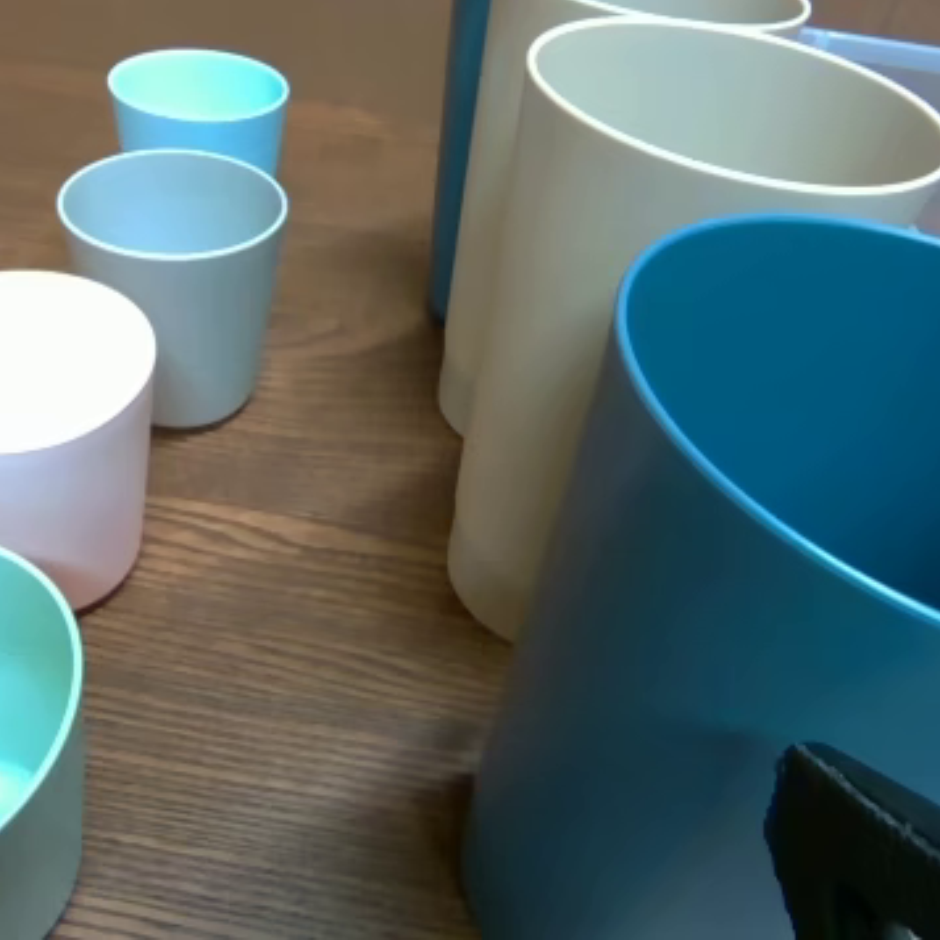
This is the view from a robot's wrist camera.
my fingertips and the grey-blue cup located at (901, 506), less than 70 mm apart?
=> No.
